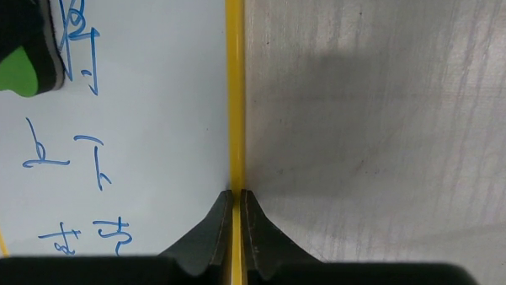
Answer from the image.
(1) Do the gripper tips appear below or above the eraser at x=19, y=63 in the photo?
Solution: below
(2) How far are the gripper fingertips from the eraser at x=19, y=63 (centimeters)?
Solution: 11.3
